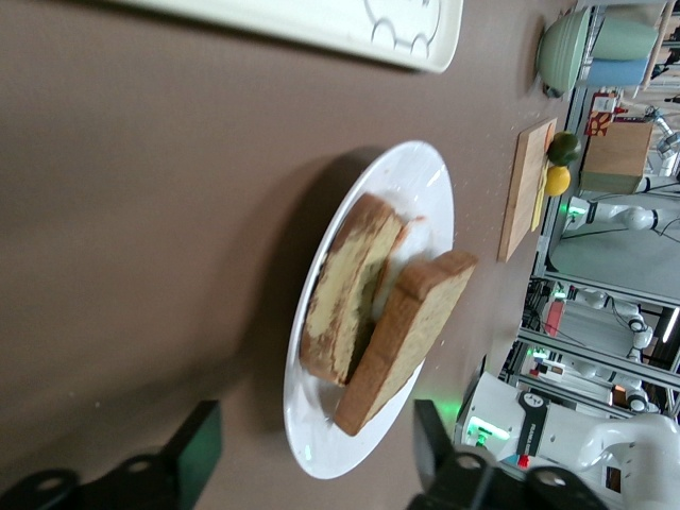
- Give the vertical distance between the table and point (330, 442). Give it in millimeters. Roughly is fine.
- 23 millimetres.
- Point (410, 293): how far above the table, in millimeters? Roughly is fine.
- 60 millimetres.
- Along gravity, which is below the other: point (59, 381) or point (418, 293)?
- Point (59, 381).
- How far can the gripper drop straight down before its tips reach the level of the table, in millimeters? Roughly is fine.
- 59 millimetres.
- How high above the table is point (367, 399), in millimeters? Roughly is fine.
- 47 millimetres.
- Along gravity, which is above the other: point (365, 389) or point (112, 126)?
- Point (365, 389).
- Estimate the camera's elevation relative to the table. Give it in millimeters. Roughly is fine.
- 134 millimetres.
